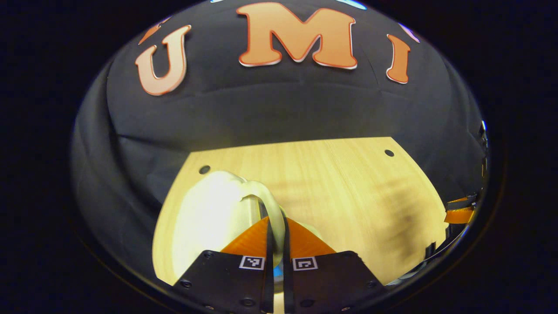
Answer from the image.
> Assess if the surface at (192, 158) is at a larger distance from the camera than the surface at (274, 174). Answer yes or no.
Yes.
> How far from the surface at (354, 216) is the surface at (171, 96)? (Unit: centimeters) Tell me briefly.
Around 74.5 centimeters.
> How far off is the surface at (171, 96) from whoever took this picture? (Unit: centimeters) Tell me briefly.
36.1 centimeters, roughly.
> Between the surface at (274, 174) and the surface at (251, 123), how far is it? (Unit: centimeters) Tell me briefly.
I'd say 23.5 centimeters.
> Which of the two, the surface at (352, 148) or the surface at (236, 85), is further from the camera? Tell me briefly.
The surface at (352, 148) is more distant.
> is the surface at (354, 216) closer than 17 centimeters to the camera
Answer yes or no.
No.
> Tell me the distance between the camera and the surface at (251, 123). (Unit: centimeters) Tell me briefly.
Estimated at 51.3 centimeters.
